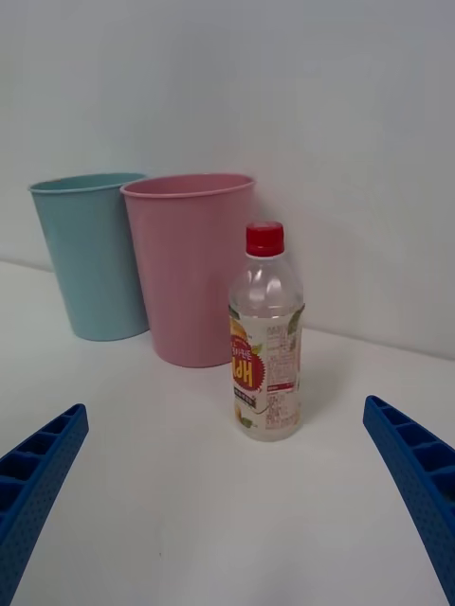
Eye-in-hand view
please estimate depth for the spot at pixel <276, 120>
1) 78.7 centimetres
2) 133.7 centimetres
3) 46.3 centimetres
3
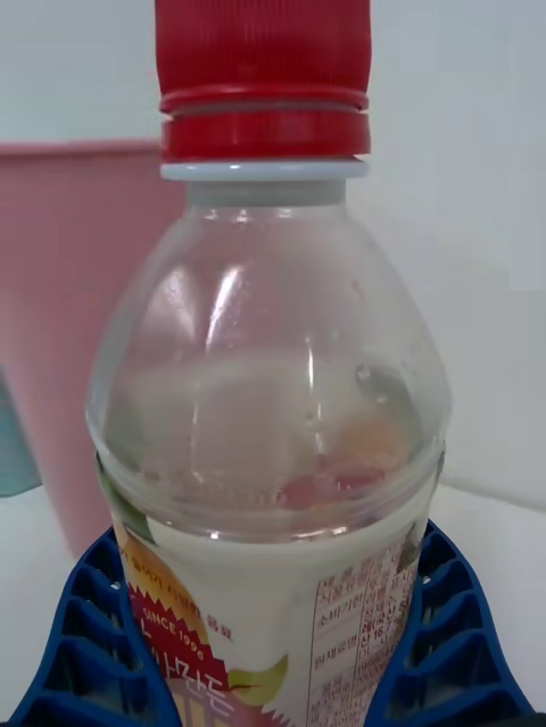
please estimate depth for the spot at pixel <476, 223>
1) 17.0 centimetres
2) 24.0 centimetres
2
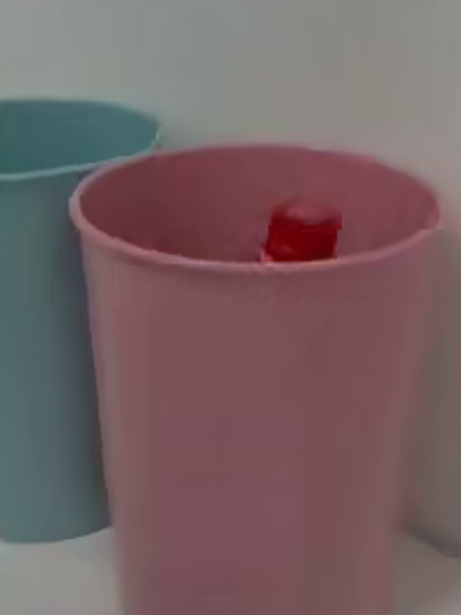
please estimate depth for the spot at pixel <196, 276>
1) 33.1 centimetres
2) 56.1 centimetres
1
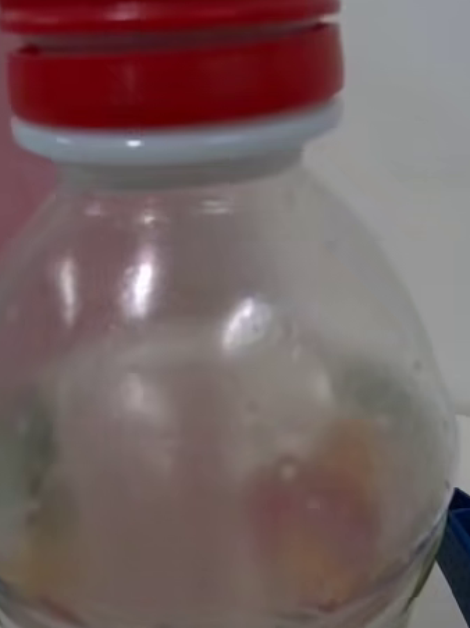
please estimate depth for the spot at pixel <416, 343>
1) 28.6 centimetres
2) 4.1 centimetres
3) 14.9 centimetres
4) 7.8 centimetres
1
